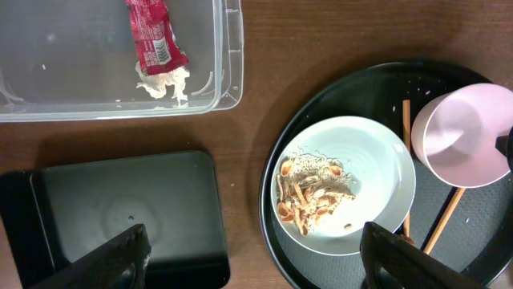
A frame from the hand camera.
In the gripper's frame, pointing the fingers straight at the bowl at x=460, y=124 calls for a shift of 26.6 centimeters right and 5.1 centimeters down.
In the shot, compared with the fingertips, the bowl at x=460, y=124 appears higher.
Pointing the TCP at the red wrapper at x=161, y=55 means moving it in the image up.
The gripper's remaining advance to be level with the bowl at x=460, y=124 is 24.4 centimeters.
